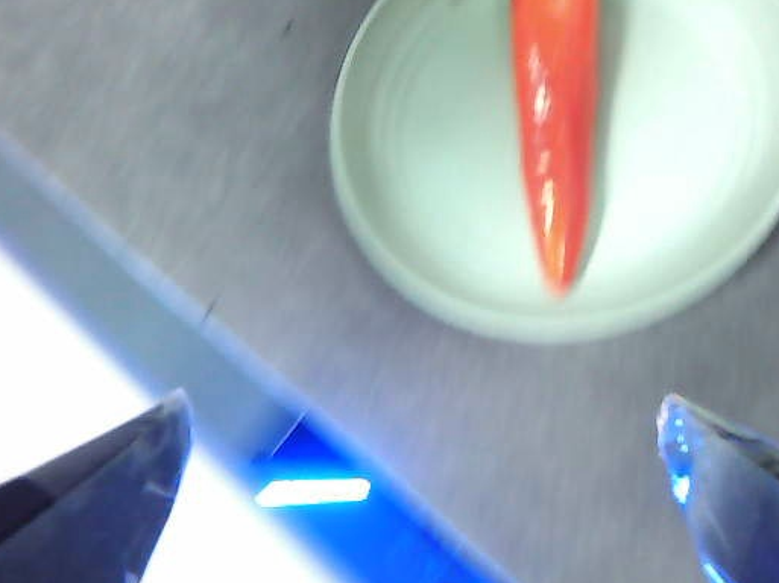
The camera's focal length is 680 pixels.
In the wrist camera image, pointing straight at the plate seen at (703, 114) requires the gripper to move up.
